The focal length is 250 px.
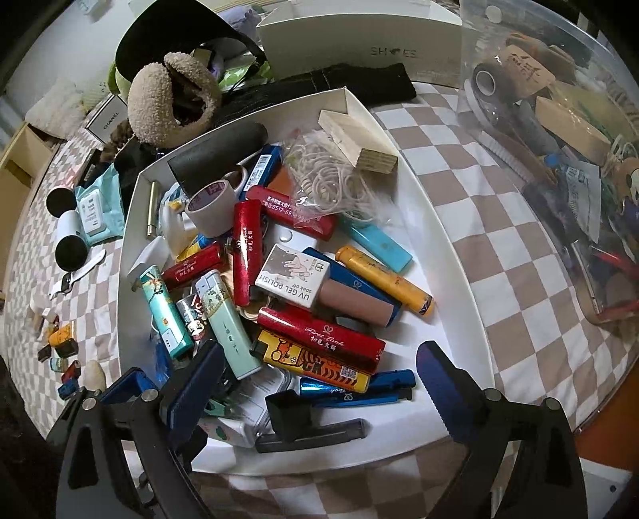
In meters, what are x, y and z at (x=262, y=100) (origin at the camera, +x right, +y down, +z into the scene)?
(-0.077, -0.229, 0.258)

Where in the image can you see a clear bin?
(559, 139)

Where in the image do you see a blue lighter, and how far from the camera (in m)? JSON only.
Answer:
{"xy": [389, 382], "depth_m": 0.150}

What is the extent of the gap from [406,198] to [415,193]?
1.5cm

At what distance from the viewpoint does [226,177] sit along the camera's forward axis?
0.22 metres

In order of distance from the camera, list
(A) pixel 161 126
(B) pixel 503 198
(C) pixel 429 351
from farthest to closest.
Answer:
(A) pixel 161 126, (B) pixel 503 198, (C) pixel 429 351

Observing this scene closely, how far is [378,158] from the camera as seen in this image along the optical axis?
0.553 ft

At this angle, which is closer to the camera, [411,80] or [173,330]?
[173,330]

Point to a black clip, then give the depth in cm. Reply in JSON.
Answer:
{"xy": [326, 436], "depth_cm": 13.9}

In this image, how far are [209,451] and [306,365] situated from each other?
12.3 centimetres

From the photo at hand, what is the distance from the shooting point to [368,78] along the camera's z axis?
238mm

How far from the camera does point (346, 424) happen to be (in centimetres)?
14.5

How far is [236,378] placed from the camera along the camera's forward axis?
0.512 ft

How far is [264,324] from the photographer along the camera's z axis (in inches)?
6.05

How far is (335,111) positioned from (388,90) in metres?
0.08

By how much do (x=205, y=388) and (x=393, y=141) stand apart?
272 millimetres

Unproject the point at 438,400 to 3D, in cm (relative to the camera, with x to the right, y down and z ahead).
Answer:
(4.7, 5.0, 8.2)

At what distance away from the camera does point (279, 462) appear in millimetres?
124

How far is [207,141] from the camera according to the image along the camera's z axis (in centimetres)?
19.8
